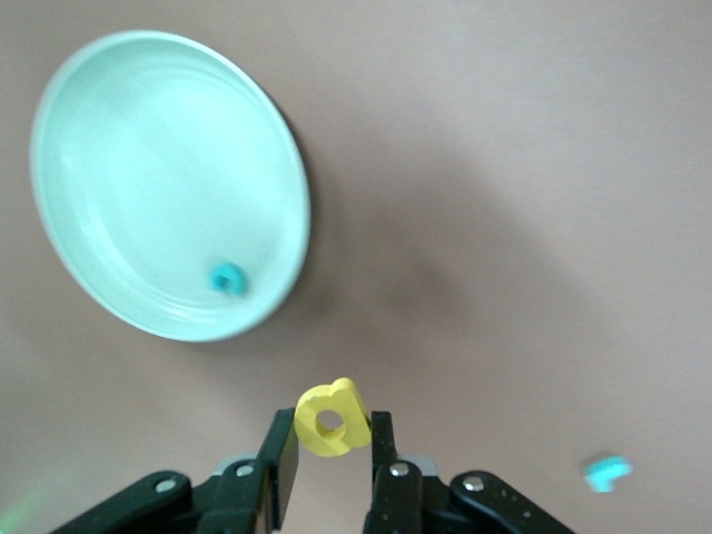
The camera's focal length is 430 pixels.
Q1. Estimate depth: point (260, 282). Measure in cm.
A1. Roughly 29.6 centimetres.

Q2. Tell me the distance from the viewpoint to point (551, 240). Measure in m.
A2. The depth is 0.258 metres.

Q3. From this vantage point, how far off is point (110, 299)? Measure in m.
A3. 0.314 metres or so.

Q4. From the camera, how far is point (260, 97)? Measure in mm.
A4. I'd say 250 millimetres.

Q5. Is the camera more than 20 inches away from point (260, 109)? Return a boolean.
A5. false

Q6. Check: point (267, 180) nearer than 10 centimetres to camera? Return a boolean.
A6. false

